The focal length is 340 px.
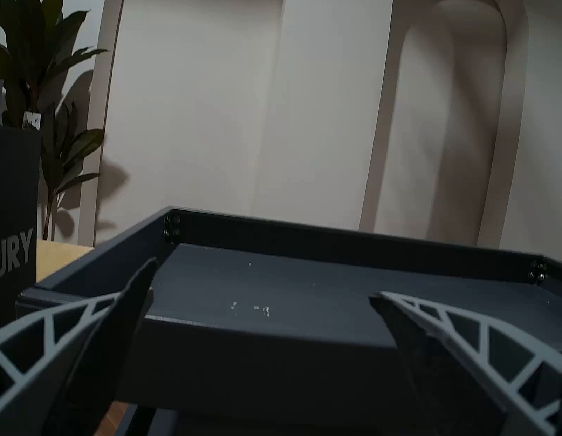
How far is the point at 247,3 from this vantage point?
1566 mm

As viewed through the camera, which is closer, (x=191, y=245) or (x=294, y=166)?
(x=191, y=245)

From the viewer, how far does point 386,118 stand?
1746 mm

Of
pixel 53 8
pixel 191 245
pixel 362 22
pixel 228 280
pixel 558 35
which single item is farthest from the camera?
pixel 558 35

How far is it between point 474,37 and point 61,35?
2.02 metres

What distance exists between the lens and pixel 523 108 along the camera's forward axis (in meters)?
1.61

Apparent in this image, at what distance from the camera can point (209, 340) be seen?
18.3 cm

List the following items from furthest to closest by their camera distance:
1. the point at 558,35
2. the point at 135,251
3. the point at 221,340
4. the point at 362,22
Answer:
the point at 558,35, the point at 362,22, the point at 135,251, the point at 221,340

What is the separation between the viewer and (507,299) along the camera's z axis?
500 millimetres

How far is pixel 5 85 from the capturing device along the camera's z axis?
3.756 feet

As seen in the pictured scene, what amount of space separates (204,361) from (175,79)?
65.59 inches

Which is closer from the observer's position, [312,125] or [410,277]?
[410,277]

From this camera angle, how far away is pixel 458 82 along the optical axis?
1.75m

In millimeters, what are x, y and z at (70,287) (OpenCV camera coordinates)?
(-139, 47, 214)

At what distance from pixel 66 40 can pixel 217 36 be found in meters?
0.69

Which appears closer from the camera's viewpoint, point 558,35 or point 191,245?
point 191,245

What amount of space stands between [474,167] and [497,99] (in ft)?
1.33

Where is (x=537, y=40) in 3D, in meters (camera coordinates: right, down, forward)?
(1.356, -0.915, 1.565)

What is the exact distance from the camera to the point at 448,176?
1.83 meters

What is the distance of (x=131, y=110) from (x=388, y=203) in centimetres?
140.2

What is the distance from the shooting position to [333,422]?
0.656 feet

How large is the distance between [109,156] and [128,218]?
0.33 metres

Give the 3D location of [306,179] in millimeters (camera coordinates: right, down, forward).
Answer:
(120, -171, 1553)
